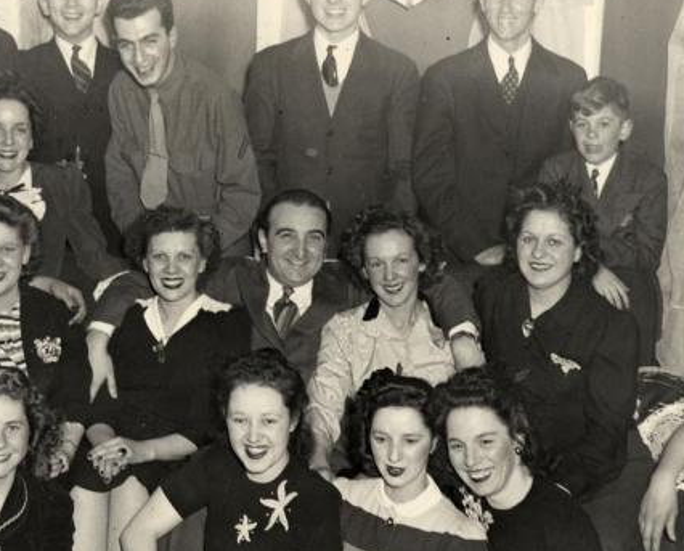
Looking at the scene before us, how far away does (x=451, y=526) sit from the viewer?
2659mm

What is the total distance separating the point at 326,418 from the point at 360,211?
52cm

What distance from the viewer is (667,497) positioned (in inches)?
113

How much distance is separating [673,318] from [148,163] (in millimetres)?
1305

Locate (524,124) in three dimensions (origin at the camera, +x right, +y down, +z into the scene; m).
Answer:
(0.43, -0.36, 3.13)

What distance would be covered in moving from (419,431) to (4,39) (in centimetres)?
134

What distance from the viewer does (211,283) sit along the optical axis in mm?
3064

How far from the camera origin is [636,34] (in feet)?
10.1

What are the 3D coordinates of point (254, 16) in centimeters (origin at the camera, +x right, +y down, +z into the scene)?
(-21, -61, 310)

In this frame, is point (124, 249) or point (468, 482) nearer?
point (468, 482)

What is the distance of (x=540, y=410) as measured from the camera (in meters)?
2.94

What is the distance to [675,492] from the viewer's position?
9.42 feet

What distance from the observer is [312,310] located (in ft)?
10.0

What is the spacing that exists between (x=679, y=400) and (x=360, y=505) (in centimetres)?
82

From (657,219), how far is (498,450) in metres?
0.82

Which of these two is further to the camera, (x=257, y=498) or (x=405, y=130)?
(x=405, y=130)

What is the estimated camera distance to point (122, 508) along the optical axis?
9.38ft

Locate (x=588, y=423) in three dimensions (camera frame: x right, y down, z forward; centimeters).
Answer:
(54, 33, 293)

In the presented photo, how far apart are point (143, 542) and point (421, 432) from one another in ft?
2.03

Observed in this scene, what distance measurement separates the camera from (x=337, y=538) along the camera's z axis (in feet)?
8.73
